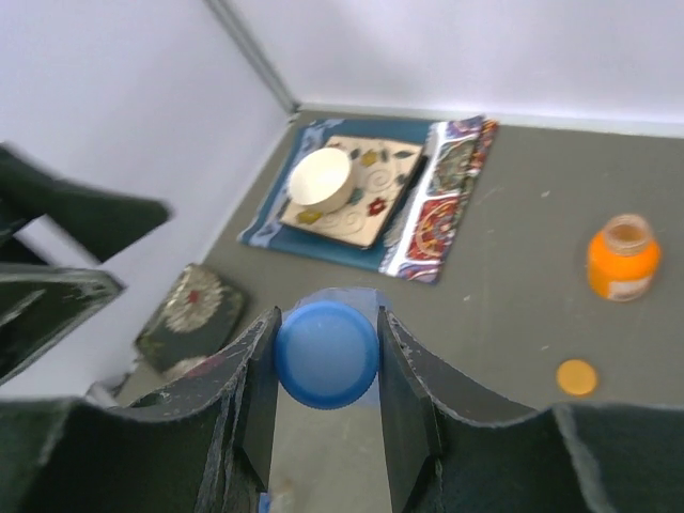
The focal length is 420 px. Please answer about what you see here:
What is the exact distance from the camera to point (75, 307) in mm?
208

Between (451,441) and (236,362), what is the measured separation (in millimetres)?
55

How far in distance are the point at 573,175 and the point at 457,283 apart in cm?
22.1

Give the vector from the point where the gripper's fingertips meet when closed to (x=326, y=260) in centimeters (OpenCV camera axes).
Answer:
(-2.2, -2.0, 54.6)

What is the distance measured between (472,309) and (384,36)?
468 mm

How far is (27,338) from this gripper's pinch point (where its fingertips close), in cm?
17.1

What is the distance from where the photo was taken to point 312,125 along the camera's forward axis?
0.89 metres

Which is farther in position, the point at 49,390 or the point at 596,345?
the point at 49,390

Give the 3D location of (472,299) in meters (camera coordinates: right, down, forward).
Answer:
(0.174, 0.053, 0.557)

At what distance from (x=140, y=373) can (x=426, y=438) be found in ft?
2.69

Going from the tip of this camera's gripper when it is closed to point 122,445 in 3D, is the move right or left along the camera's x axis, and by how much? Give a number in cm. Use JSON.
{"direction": "left", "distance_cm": 1.8}

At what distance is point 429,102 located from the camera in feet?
2.51

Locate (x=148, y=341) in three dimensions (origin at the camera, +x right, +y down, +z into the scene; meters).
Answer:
(-0.359, 0.151, 0.771)

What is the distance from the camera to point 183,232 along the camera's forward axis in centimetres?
86.4

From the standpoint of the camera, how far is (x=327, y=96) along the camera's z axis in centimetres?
90.6

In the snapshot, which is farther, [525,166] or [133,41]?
[133,41]

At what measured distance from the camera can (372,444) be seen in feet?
1.72

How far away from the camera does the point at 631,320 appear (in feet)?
1.53

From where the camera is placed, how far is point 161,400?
0.07 meters

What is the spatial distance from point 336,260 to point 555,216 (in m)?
0.33

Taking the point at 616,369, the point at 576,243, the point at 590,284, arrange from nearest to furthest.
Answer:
the point at 616,369
the point at 590,284
the point at 576,243

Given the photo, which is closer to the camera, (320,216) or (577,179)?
(577,179)

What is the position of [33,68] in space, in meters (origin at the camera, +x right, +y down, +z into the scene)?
(-0.453, -0.281, 0.609)

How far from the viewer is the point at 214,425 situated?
0.207 feet

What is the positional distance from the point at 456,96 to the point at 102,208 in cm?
62.1

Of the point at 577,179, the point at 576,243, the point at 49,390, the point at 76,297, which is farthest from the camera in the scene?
the point at 49,390

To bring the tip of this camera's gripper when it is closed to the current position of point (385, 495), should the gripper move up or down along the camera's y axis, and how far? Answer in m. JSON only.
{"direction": "down", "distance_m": 0.257}
